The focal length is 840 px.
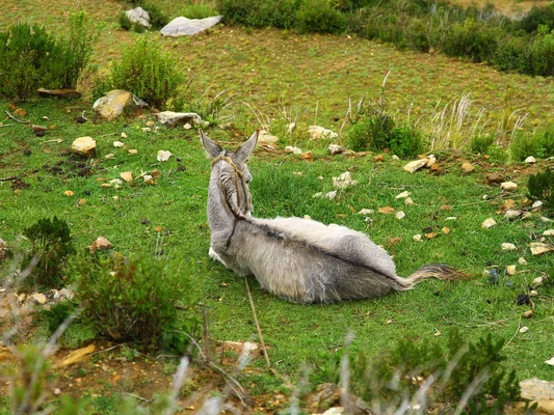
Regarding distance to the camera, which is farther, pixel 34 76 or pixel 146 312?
pixel 34 76

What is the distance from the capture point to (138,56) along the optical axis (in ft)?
41.3

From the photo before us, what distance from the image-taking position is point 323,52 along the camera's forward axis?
61.1 feet

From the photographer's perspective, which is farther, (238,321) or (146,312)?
(238,321)

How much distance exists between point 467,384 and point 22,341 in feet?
9.99

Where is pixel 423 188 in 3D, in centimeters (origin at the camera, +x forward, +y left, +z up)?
(994, -173, 23)

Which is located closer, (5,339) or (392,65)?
(5,339)

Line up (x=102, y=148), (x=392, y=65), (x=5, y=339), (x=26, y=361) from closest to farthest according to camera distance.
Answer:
(x=26, y=361) < (x=5, y=339) < (x=102, y=148) < (x=392, y=65)

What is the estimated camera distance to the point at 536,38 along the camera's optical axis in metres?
19.2

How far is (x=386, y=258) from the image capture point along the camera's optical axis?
7878 mm

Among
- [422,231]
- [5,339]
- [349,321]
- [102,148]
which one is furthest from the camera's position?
[102,148]

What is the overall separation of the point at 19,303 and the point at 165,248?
2202 millimetres

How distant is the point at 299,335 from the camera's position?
22.7ft

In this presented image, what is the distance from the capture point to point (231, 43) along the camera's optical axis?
18891 millimetres

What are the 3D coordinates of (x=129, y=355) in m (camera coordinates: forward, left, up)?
(5.50, 0.96, -0.97)

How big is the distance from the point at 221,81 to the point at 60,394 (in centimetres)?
1271

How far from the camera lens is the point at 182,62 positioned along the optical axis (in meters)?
17.6

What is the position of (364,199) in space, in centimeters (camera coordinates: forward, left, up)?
(968, -100, 9)

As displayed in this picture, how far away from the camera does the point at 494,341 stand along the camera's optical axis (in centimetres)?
641

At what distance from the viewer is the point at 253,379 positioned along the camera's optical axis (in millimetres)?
5461

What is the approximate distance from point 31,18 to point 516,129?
38.1 feet

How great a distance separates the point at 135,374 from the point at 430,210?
496cm

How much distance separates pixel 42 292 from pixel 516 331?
402 centimetres
